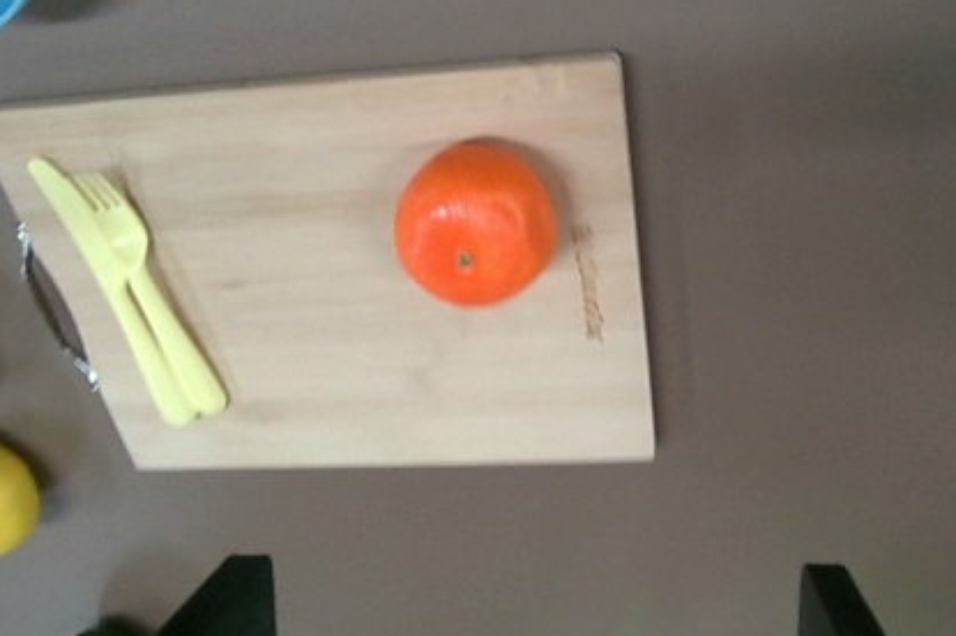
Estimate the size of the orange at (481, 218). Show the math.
Real size: about 7.4 cm
Edge pixels: (418, 282), (532, 168)
Size in the image = sqrt((532 - 418)^2 + (282 - 168)^2) = 161 px
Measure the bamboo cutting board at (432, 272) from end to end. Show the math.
Real size: about 32.5 cm
Edge pixels: (68, 302), (637, 256)
Size in the image = sqrt((637 - 68)^2 + (302 - 256)^2) = 571 px
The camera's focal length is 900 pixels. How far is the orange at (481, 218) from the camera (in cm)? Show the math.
Depth = focal length * real size / size in the image = 900 * 7.4 / 161 = 41.4 cm
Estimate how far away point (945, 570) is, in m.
0.57
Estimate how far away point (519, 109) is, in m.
0.43
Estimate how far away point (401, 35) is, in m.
0.42
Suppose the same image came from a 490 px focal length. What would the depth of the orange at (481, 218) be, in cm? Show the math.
Depth = focal length * real size / size in the image = 490 * 7.4 / 161 = 22.5 cm
